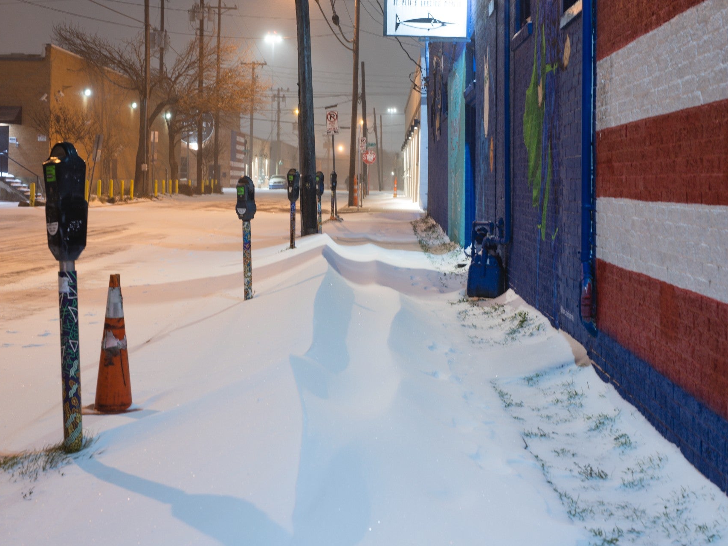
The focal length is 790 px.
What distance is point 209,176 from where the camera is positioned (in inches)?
2741

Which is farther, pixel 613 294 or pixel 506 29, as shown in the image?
pixel 506 29

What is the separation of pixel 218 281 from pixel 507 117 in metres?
4.07

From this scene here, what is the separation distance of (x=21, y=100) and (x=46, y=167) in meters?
39.7

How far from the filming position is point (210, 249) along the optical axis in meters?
14.2

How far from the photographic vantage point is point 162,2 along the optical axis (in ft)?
145

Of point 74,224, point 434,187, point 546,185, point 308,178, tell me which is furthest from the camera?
point 434,187

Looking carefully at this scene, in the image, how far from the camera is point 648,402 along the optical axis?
171 inches

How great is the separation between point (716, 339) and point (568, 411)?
1.56 meters

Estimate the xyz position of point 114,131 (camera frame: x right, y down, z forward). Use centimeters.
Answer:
(-1513, -860, 4750)

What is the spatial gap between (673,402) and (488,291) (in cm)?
525

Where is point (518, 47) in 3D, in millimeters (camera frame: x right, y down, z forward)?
(1719, -2499, 8785)

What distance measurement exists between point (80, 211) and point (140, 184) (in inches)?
1491

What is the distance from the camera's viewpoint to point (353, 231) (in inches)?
760

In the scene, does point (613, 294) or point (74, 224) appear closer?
point (74, 224)

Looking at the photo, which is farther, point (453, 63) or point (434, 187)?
point (434, 187)

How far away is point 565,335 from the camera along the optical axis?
6.20m

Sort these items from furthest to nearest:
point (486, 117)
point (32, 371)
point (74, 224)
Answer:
point (486, 117) → point (32, 371) → point (74, 224)

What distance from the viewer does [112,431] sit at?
3.99 m

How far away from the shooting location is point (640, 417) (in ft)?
14.5

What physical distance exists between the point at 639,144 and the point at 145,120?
119 ft

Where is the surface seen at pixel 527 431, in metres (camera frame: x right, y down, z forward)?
(0.95, 0.93, 4.61)

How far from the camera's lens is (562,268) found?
6.43 metres
